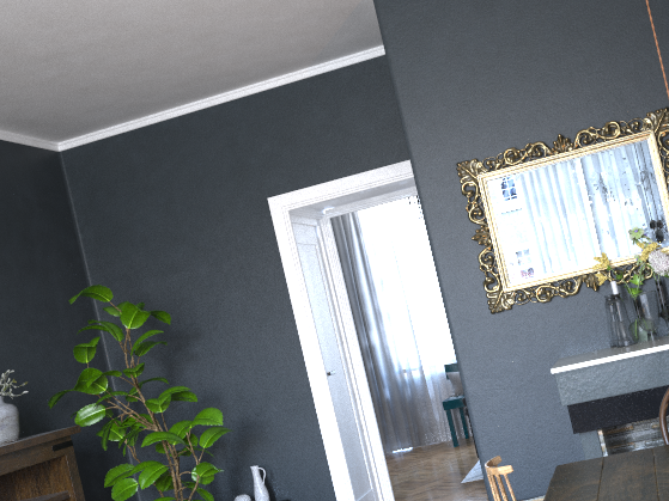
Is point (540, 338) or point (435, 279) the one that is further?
point (435, 279)

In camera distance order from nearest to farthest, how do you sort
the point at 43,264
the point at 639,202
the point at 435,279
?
the point at 639,202
the point at 43,264
the point at 435,279

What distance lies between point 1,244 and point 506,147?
3004 mm

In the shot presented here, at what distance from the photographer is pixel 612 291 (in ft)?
16.8

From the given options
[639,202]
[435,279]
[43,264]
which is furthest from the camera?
[435,279]

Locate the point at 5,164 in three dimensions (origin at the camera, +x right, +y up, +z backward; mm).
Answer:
(-1991, 517, -6532)

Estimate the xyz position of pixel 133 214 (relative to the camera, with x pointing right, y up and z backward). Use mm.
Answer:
(-1321, 232, -7054)

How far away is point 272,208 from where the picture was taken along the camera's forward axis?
266 inches

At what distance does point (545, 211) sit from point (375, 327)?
20.3ft

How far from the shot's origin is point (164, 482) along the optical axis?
19.3 ft

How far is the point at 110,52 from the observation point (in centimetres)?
554

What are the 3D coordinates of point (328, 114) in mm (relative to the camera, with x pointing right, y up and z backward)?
(-35, 847, -6705)

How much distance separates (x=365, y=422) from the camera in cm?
750

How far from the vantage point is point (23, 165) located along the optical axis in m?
6.73

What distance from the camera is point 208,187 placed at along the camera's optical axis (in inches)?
272

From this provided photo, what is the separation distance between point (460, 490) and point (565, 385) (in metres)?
3.43

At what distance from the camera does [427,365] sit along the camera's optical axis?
1111 centimetres

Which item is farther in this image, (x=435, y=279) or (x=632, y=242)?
(x=435, y=279)

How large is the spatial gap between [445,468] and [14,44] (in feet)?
18.0

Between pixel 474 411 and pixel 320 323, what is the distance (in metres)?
2.04

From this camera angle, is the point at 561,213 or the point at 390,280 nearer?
the point at 561,213

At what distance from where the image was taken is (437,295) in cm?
1109

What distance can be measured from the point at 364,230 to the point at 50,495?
20.6 feet
